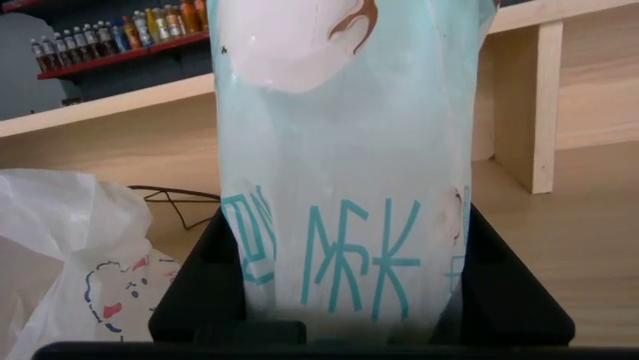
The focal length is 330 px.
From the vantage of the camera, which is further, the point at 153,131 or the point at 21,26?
the point at 21,26

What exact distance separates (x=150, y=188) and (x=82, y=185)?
0.240m

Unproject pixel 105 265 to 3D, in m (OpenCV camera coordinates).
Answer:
(-0.128, 0.051, 0.198)

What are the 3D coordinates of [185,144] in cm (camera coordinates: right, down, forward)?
(-19.2, -5.4, 48.1)

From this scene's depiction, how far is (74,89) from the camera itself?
2.159m

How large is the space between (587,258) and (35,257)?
457 mm

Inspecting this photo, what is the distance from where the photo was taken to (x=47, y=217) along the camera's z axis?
276 mm

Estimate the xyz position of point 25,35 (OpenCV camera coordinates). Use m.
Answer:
(-1.825, -0.921, 2.055)

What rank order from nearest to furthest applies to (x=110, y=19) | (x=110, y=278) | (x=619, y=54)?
(x=110, y=278) → (x=619, y=54) → (x=110, y=19)

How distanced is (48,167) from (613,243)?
72.4 centimetres

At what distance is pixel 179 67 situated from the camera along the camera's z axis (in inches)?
76.82

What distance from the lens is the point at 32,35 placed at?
204.6cm

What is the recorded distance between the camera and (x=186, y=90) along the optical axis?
32.5 cm

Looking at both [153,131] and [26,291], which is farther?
[153,131]

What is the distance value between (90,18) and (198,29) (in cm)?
72.2

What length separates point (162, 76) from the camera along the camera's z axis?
199.1cm

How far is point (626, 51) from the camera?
1.086 feet

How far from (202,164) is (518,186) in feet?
1.367

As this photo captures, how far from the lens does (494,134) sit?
409 mm

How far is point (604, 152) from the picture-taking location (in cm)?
36.6

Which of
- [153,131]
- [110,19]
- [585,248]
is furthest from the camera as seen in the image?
[110,19]

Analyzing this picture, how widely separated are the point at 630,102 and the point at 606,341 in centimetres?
29.7

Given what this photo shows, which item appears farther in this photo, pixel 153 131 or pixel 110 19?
pixel 110 19
